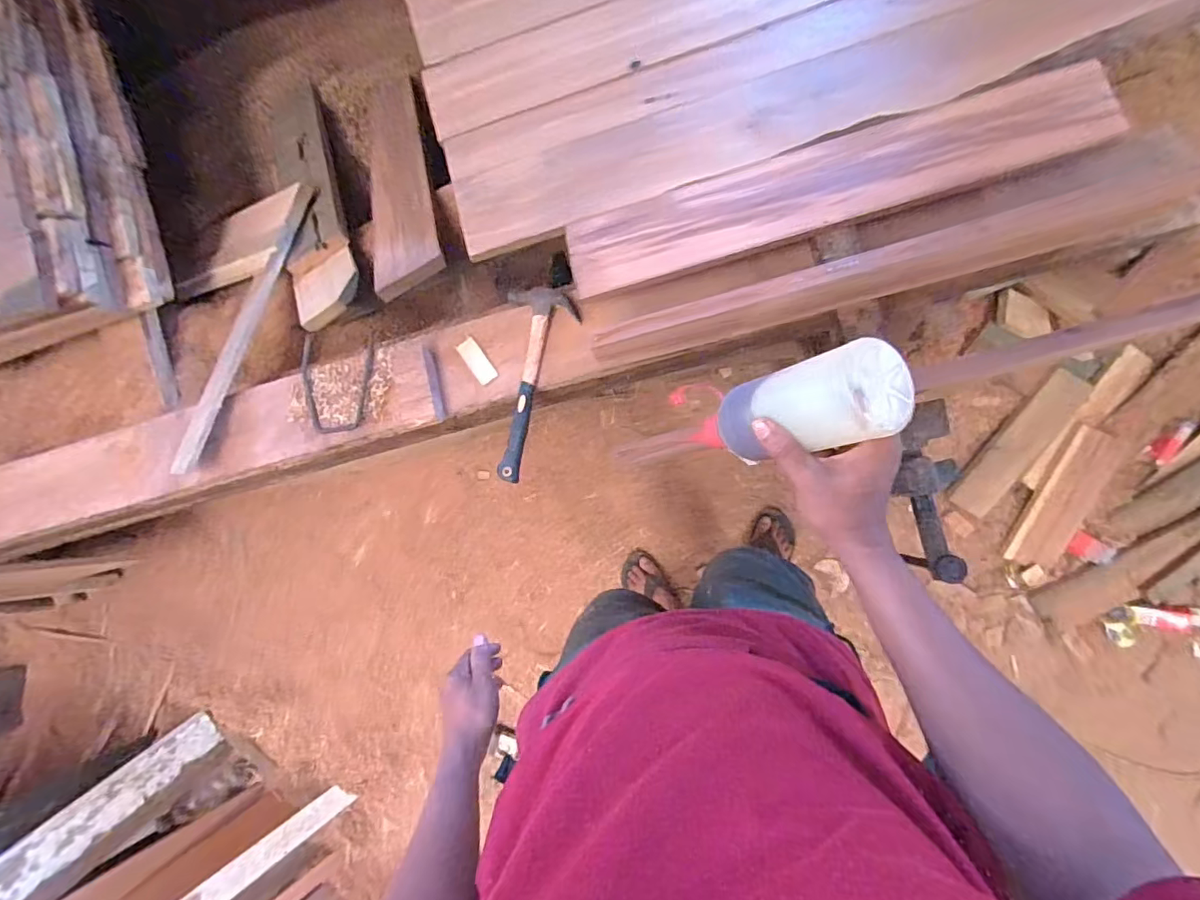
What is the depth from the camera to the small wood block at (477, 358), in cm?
75.6
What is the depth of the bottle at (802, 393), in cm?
43.6
